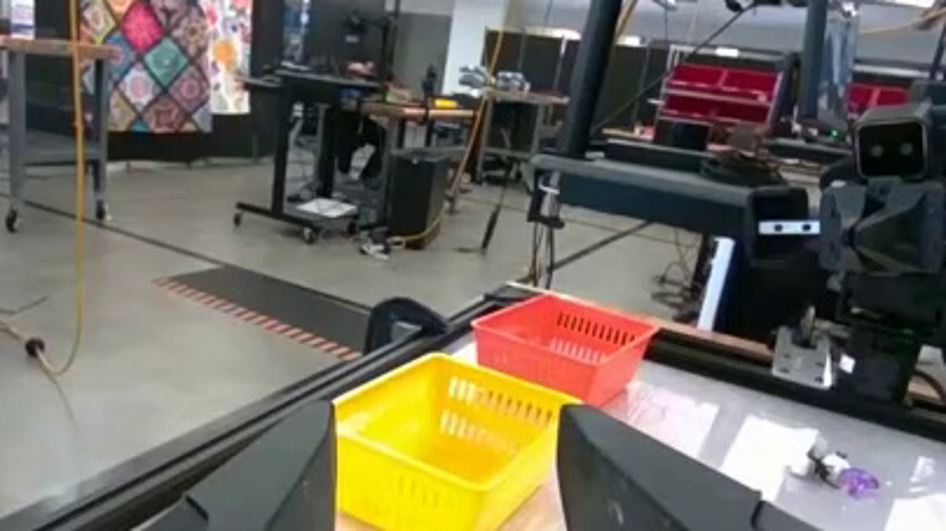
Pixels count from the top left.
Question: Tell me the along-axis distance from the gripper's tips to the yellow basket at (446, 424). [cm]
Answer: 37.4 cm forward.

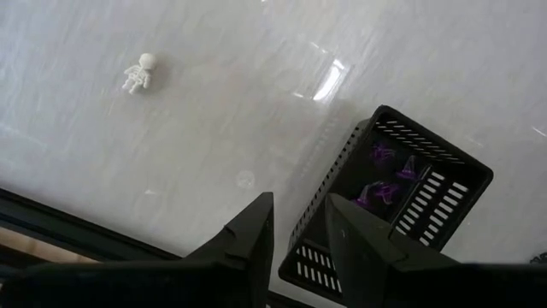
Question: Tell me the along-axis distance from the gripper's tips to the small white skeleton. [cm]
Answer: 13.2 cm forward.

